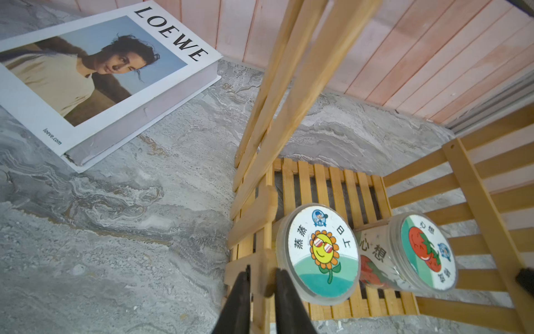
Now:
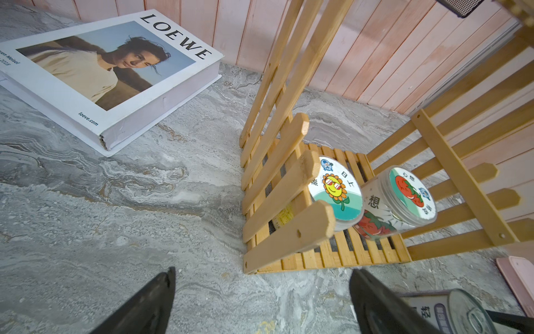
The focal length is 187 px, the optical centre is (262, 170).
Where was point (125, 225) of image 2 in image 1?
[85, 252]
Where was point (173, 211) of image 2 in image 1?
[139, 239]
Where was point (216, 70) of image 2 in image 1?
[214, 72]
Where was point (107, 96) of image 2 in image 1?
[78, 109]
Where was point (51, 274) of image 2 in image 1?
[1, 302]
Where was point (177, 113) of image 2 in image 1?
[162, 122]
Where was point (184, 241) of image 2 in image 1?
[145, 273]
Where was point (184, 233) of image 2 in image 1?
[147, 264]
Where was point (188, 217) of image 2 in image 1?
[154, 246]
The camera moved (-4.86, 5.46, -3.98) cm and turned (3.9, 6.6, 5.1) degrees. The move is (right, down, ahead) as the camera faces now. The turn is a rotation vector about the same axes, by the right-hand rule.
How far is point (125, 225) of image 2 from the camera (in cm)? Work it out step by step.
Match in image 1: (85, 252)
Lens distortion: small
Corrected for the turn = (85, 252) rotated by (-3.9, -6.6, -5.1) degrees = (41, 299)
Parallax in x = 41 - 125 = -84 px
Pixels from centre = 41 - 262 = -221 px
Depth = (focal length · move right - pixels from centre · move ahead) / parallax = (187 · (-4.86) - (-221) · (-3.98)) / (-84) = (-908.82 - 879.58) / (-84) = -1788.4 / (-84) = 21.3 cm
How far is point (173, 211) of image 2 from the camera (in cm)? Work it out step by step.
Match in image 1: (139, 239)
Lens distortion: small
Corrected for the turn = (139, 239) rotated by (-3.9, -6.6, -5.1) degrees = (109, 274)
Parallax in x = 109 - 173 = -64 px
Pixels from centre = 109 - 262 = -153 px
Depth = (focal length · move right - pixels from centre · move ahead) / parallax = (187 · (-4.86) - (-153) · (-3.98)) / (-64) = (-908.82 - 608.94) / (-64) = -1517.76 / (-64) = 23.7 cm
